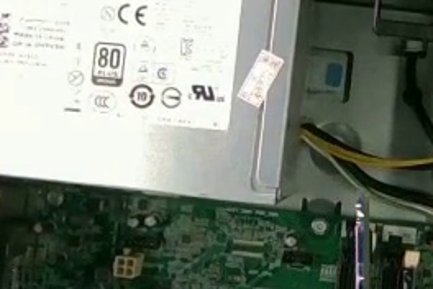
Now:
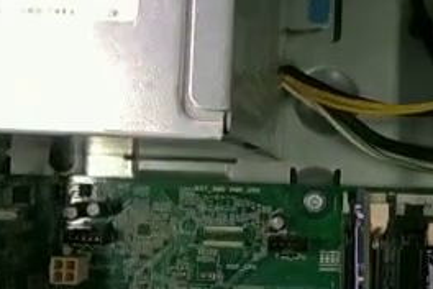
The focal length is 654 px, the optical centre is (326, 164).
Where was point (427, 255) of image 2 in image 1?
[403, 274]
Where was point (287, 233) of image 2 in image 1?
[298, 250]
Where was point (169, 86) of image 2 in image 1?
[244, 170]
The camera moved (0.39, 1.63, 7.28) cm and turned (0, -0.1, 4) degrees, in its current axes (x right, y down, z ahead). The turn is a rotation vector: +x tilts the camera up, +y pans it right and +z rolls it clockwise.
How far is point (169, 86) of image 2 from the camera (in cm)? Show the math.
Same point in image 1: (244, 170)
Lens distortion: small
Without the rotation = (244, 170) rotated by (0, 0.1, -4) degrees = (246, 176)
Disparity in y = 176 − 86 = 90 px
Pixels from centre = 176 − 164 = 12 px
Depth = (focal length × move down − pixels from centre × move ahead) / disparity = (654 × 1.63 − 12 × 7.28) / 90 = (1066.02 − 87.36) / 90 = 978.66 / 90 = 10.9 cm
